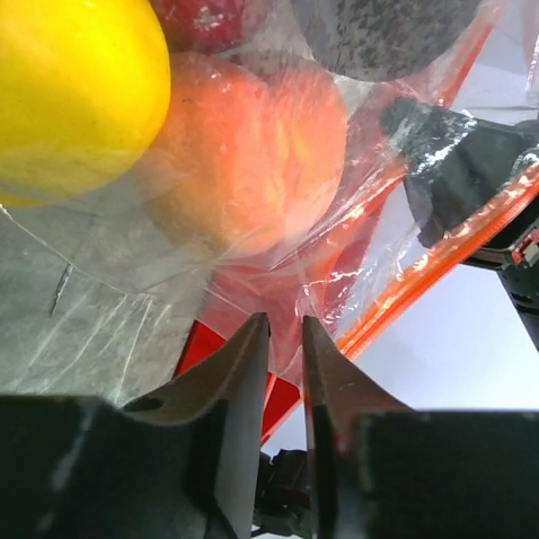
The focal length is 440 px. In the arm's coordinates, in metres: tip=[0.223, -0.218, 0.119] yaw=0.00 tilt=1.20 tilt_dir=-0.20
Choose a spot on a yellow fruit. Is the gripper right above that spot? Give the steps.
Yellow fruit: pixel (58, 82)
Going straight down, the gripper lands at: (33, 225)
Error right in the image ≈ -0.007 m, ignoring height (the point only appears right of the landing spot because of the viewpoint)
Error up in the image ≈ 0.089 m
Image right, in the arm's axes = (cos(yaw), sin(yaw)) = (cos(0.00), sin(0.00)) = (1.000, 0.000)
Image up, in the arm's axes = (-sin(yaw), cos(yaw)) = (0.000, 1.000)
Move = error right × image right + error up × image up = -0.007 × (1.000, 0.000) + 0.089 × (0.000, 1.000) = (-0.007, 0.089) m
Goal = tip + move = (0.223, -0.218) + (-0.007, 0.089) = (0.216, -0.129) m
Distance to move = √((-0.007)² + 0.089²) = 0.089 m
Lined up (within 0.02 m)? 0.089 ≥ 0.02, so no
